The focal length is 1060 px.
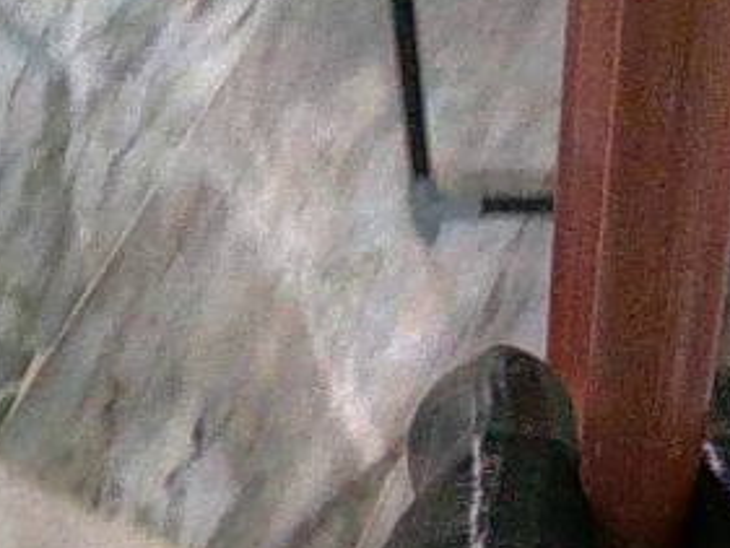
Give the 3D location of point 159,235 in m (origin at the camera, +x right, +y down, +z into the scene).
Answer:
(-0.159, -0.028, 0.867)

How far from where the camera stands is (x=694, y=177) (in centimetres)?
6.4

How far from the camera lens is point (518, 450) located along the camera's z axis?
72 millimetres

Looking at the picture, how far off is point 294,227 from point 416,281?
10.9 centimetres

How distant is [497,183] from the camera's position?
2.742 ft

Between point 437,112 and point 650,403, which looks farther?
point 437,112

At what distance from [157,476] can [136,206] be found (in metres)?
0.224

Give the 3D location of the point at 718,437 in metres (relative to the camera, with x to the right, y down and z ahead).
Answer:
(0.025, 0.012, 0.073)

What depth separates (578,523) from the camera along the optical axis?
2.65 inches

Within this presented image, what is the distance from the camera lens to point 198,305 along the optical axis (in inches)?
32.87

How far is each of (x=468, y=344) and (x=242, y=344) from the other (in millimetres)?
171

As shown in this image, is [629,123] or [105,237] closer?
[629,123]

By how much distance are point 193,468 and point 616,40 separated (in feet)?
2.440

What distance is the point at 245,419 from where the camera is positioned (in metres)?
0.790

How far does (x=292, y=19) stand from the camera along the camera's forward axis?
36.72 inches

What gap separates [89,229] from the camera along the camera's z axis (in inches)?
34.57

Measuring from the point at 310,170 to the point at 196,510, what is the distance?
0.928 feet

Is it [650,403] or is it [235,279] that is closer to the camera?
[650,403]

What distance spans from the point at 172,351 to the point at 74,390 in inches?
3.09

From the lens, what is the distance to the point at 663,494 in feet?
0.227

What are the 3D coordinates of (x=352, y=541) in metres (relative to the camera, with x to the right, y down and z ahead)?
(-0.009, 0.189, 0.738)
